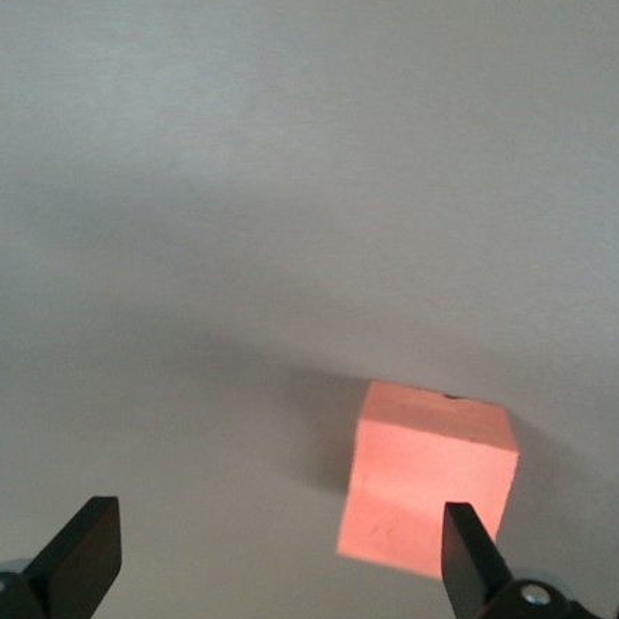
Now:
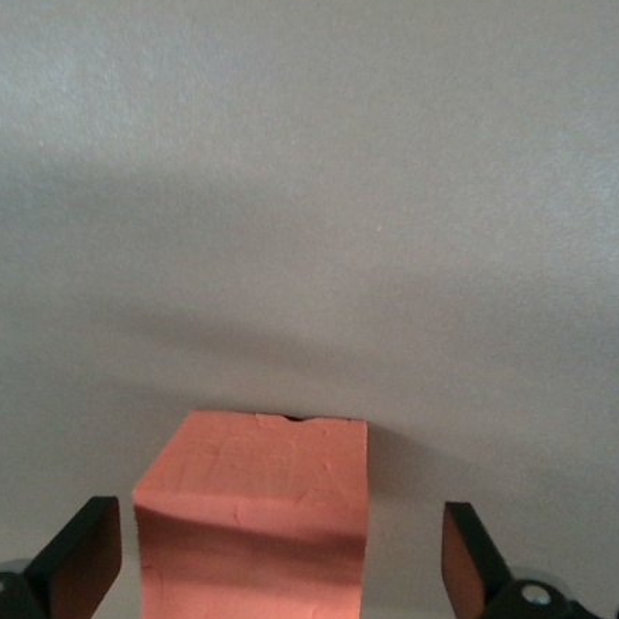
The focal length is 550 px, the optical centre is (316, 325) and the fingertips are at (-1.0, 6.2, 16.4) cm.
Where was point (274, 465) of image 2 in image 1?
[447, 421]
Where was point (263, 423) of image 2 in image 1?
[427, 395]
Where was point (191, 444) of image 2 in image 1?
[383, 400]
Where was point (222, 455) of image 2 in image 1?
[408, 410]
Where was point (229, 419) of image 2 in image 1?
[401, 389]
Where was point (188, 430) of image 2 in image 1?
[376, 391]
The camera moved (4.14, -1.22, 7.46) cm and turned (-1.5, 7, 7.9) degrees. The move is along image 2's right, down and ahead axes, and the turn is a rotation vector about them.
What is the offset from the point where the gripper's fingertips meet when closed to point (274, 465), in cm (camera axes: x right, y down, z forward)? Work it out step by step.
Same point in image 1: (447, 421)
Lens distortion: small
Without the rotation = (447, 421) rotated by (1.5, -7, -7.9) degrees = (388, 390)
Parallax in x = 388 - 274 = 114 px
Pixels from centre = 388 - 316 = 72 px
Depth = (focal length · move right - pixels from centre · move ahead) / parallax = (550 · 4.14 - 72 · 7.46) / 114 = (2277 - 537.12) / 114 = 1739.88 / 114 = 15.3 cm
Right of the camera = (x - centre x) · depth / focal length = (274 - 316) · 15.3 / 550 = -1.2 cm
Down from the camera = (y - centre y) · depth / focal length = (465 - 325) · 15.3 / 550 = 3.9 cm
Offset = (right, down, depth) - fingertips = (-1.2, 3.9, 15.3) - (-1.0, 6.2, 16.4) = (-0.2, -2.3, -1.1) cm
Would the fingertips close on that exact spot? no
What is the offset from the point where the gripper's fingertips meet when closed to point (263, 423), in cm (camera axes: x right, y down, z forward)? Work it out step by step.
Same point in image 1: (427, 395)
Lens distortion: small
Without the rotation = (427, 395) rotated by (1.5, -7, -7.9) degrees = (366, 368)
Parallax in x = 366 - 263 = 103 px
Pixels from centre = 366 - 316 = 50 px
Depth = (focal length · move right - pixels from centre · move ahead) / parallax = (550 · 4.14 - 50 · 7.46) / 103 = (2277 - 373) / 103 = 1904 / 103 = 18.5 cm
Right of the camera = (x - centre x) · depth / focal length = (263 - 316) · 18.5 / 550 = -1.8 cm
Down from the camera = (y - centre y) · depth / focal length = (423 - 325) · 18.5 / 550 = 3.3 cm
Offset = (right, down, depth) - fingertips = (-1.8, 3.3, 18.5) - (-1.0, 6.2, 16.4) = (-0.8, -2.9, 2.1) cm
Would the fingertips close on that exact spot? no
